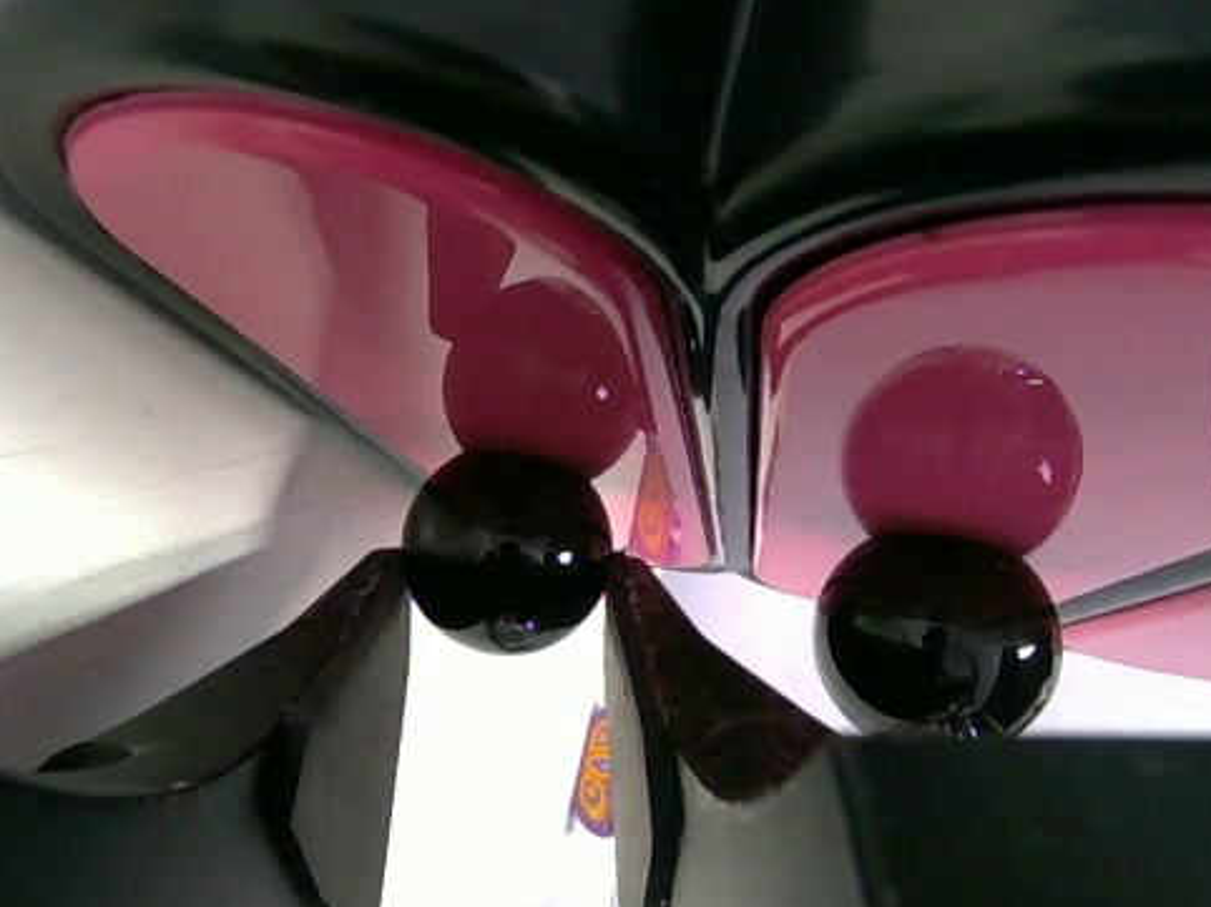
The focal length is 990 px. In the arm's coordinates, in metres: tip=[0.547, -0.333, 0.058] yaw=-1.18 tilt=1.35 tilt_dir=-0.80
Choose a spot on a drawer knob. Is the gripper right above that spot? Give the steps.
Drawer knob: pixel (506, 536)
Spot straight below the gripper: (506, 575)
Gap right in the picture ≈ -0.011 m
Gap up in the picture ≈ 0.015 m
Picture right, in the arm's axes = (cos(yaw), sin(yaw)) = (cos(-1.18), sin(-1.18)) = (0.381, -0.925)
Picture up, in the arm's axes = (-sin(yaw), cos(yaw)) = (0.925, 0.381)
Move = gap right · picture right + gap up · picture up = -0.011 · (0.381, -0.925) + 0.015 · (0.925, 0.381) = (0.010, 0.016) m
Target = tip + move = (0.547, -0.333) + (0.010, 0.016) = (0.557, -0.317) m
Length of the move = √(0.010² + 0.016²) = 0.019 m
Lined up (within 0.02 m)? 0.019 < 0.02, so yes
